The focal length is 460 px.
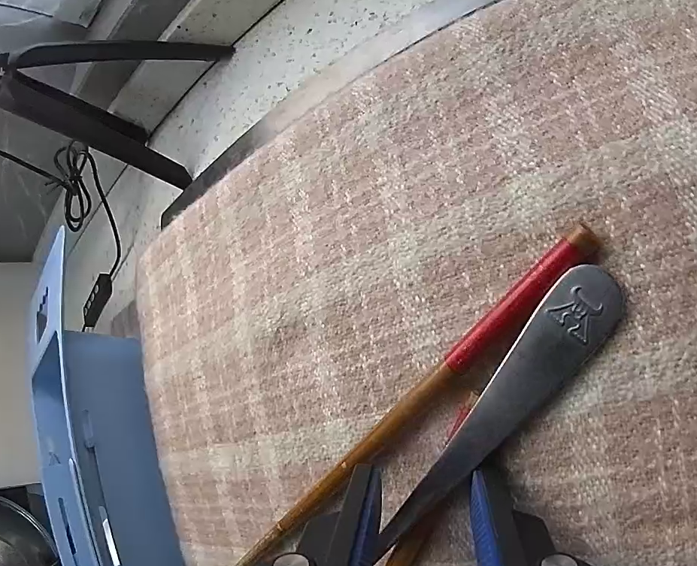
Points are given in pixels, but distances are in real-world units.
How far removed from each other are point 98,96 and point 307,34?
19.4cm

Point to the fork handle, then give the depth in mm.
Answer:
(542, 346), 97 mm

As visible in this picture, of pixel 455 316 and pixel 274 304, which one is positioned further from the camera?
pixel 274 304

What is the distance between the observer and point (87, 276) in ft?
1.500

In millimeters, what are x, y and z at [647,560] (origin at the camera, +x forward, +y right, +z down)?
(76, 68, 62)

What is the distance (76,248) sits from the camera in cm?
51.1

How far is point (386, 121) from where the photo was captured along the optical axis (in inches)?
5.53

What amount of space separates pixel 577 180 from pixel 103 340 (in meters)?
0.258

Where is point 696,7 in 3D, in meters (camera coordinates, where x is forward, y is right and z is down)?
(0.079, 0.082, -0.077)

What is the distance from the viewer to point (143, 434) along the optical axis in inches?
9.63

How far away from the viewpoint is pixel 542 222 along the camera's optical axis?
0.344ft

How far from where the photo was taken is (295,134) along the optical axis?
16.7 centimetres

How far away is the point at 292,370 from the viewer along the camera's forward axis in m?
0.159

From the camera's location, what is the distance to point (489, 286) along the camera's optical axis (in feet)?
0.372

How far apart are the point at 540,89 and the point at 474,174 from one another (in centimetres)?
3.0

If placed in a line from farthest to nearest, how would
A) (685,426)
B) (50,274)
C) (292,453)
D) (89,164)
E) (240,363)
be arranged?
(89,164)
(50,274)
(240,363)
(292,453)
(685,426)

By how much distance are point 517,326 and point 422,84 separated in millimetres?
79

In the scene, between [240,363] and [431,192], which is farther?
[240,363]
